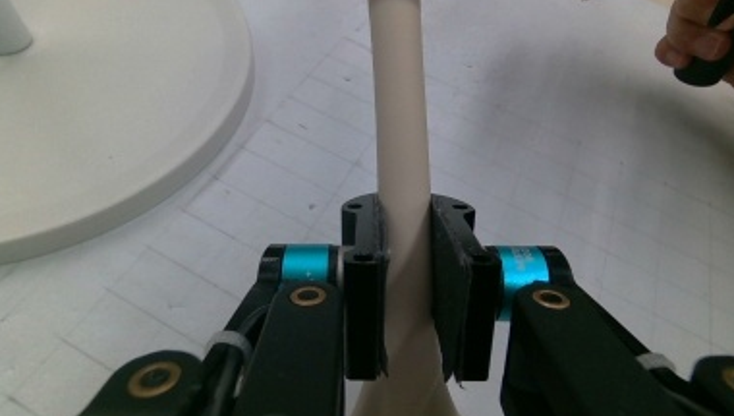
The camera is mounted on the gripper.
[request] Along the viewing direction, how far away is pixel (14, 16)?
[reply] about 0.175 m
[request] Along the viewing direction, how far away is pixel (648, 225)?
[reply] about 0.203 m
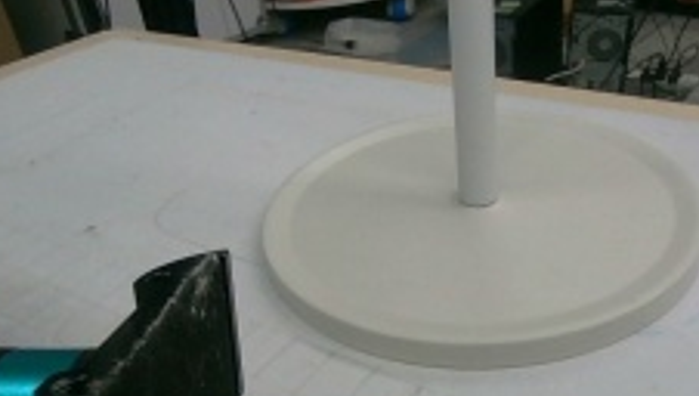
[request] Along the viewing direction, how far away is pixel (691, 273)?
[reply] about 0.258 m
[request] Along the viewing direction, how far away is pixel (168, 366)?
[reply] about 0.078 m
